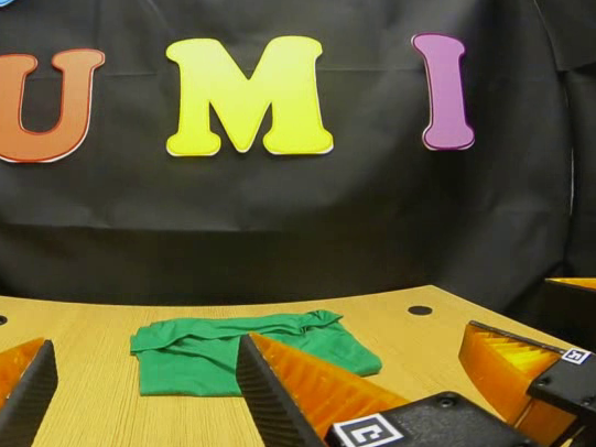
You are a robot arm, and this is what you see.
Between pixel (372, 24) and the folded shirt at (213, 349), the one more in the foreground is the folded shirt at (213, 349).
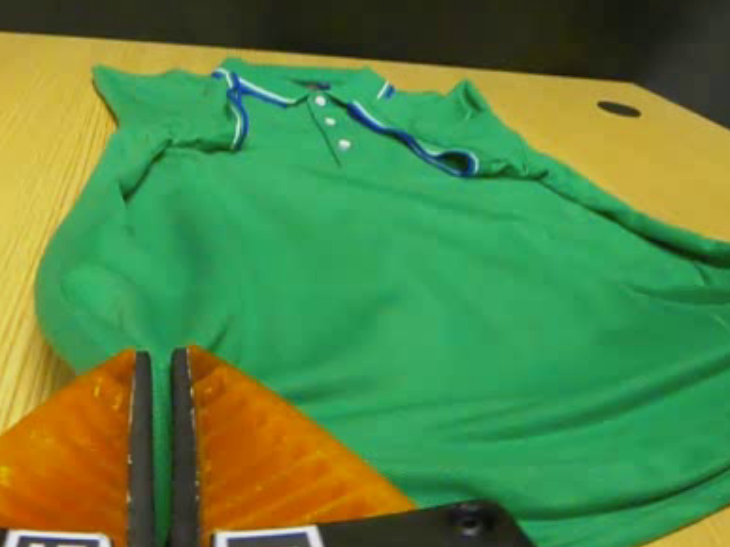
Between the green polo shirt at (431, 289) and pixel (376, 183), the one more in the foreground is the green polo shirt at (431, 289).
